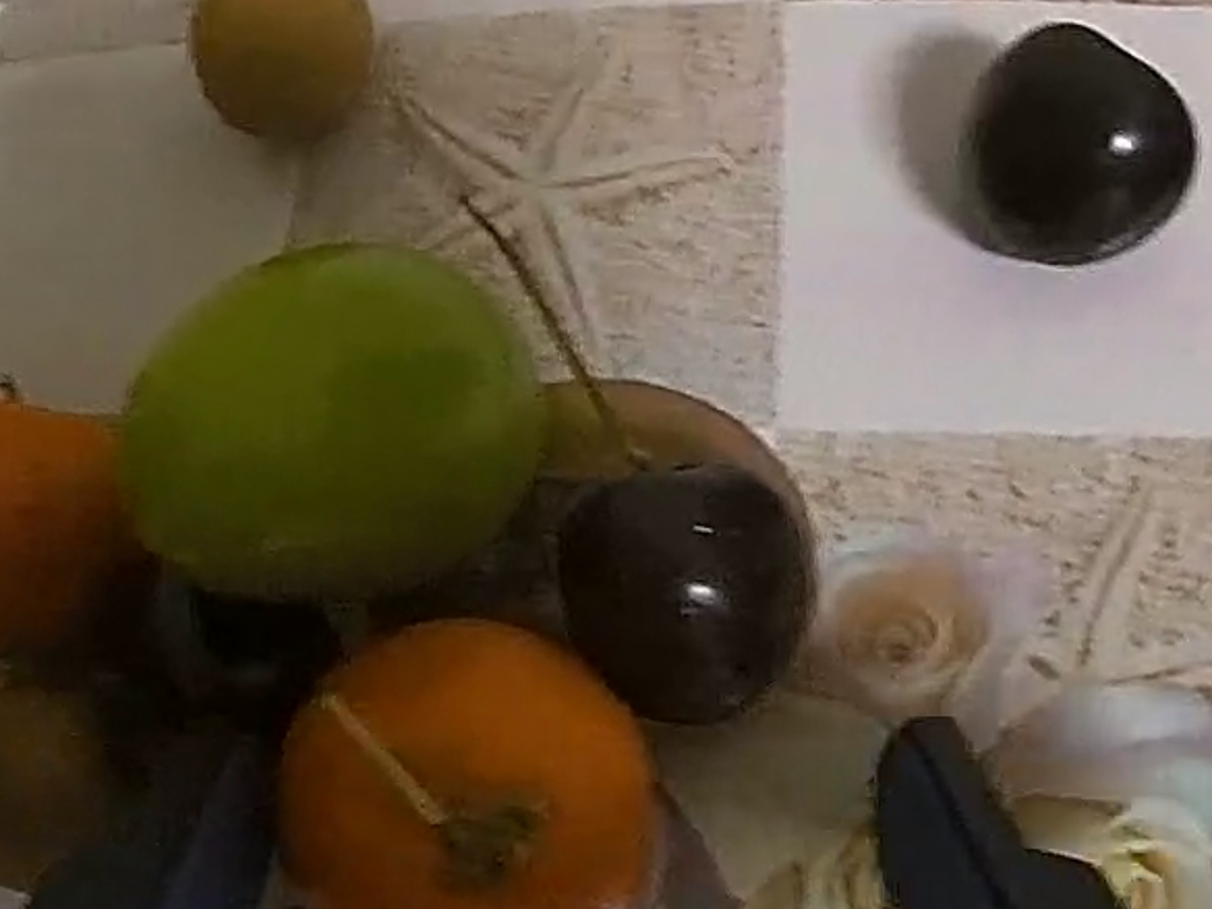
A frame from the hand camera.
If the image's left-right axis were kept as is, which side of the black glossy fruit @ (1082, 145) would the dark glossy plum @ (688, 591) be on: right or left? -> left
To swap the places of the black glossy fruit @ (1082, 145) and the dark glossy plum @ (688, 591), which way in the image must the black glossy fruit @ (1082, 145) move, right or left? -> left
Which way should I slide the picture under the crop box to centre the short stem @ (392, 765), left or right? -> right
